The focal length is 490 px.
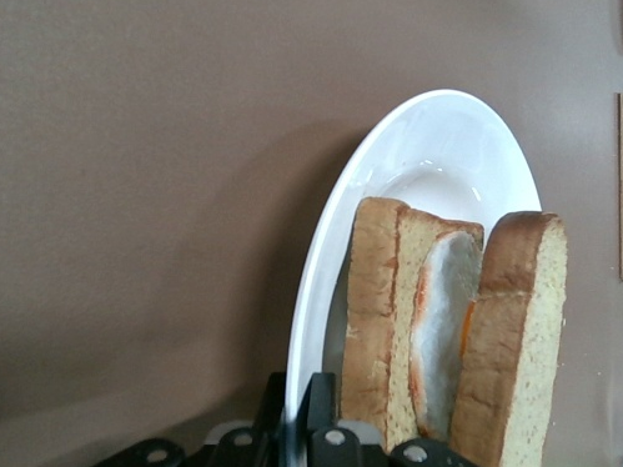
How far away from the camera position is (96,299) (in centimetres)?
13.1

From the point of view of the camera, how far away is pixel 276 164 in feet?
0.575

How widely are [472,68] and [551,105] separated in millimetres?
146

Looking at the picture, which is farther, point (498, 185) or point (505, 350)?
point (498, 185)

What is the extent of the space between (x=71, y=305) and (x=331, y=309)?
0.262 feet

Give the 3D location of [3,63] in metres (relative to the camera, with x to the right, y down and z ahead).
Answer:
(-0.072, -0.040, 0.114)

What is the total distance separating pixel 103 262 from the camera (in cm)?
13.2

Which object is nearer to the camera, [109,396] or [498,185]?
[109,396]

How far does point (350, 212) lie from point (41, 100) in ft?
0.310

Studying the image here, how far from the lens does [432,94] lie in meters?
0.184

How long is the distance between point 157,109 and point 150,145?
0.037 feet

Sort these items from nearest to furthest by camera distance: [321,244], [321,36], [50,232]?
[50,232] → [321,244] → [321,36]

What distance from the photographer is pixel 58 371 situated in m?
0.124

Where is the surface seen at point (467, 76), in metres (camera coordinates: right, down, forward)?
(0.094, -0.094, 0.283)

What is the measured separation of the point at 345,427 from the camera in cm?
12.5

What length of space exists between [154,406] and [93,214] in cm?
5.8

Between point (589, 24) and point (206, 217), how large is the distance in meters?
0.504

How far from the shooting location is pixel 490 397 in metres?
0.165

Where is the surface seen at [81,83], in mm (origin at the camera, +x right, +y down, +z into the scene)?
(-60, -39, 127)

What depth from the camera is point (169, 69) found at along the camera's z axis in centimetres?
14.4

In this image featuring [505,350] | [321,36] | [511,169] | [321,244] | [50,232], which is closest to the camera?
[50,232]

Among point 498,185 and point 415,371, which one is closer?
point 415,371

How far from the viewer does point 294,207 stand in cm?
18.2
